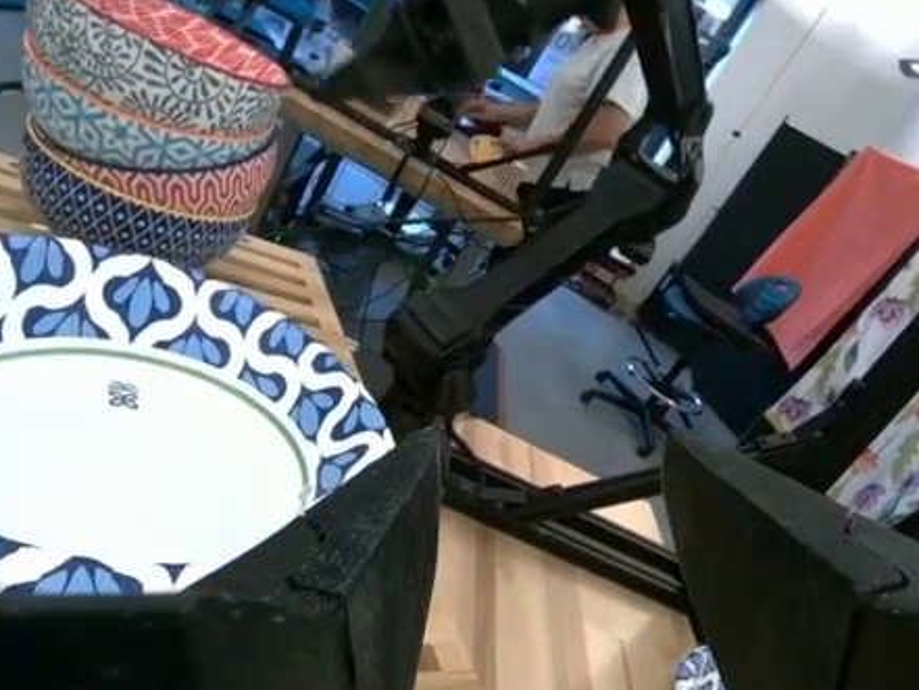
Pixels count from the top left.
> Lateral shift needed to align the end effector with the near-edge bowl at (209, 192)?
It comes to 6.2 inches to the left.
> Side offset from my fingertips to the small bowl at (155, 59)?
From here, 6.6 inches to the left.
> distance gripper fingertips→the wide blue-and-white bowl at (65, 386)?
Approximately 8.9 inches.
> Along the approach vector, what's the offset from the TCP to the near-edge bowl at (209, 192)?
That'd be 10.1 inches.
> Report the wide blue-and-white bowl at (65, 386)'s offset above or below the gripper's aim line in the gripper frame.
It's 1.9 inches down in the gripper's frame.
